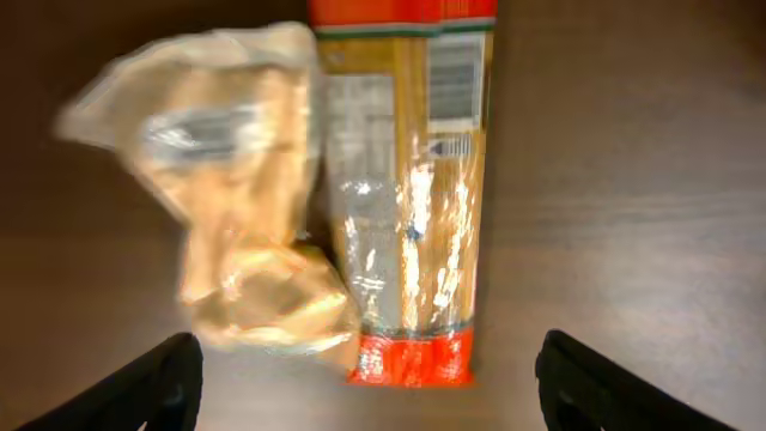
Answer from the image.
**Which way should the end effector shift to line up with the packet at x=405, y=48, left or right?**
right

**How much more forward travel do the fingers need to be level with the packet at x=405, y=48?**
about 0.143 meters

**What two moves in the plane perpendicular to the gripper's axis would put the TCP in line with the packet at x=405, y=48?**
right: 0.011 meters and up: 0.062 meters

